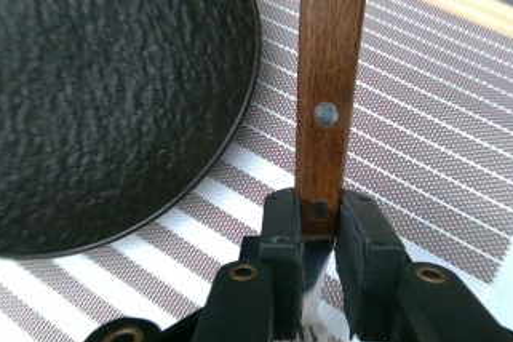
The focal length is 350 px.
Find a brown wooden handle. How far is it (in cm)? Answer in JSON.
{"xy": [331, 18], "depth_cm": 7.1}
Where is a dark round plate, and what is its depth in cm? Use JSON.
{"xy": [98, 88], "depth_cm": 19.8}
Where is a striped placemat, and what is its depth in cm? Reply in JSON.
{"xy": [462, 90], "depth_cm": 18.9}
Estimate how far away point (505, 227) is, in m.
0.167
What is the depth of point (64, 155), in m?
0.188
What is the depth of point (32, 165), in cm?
18.7
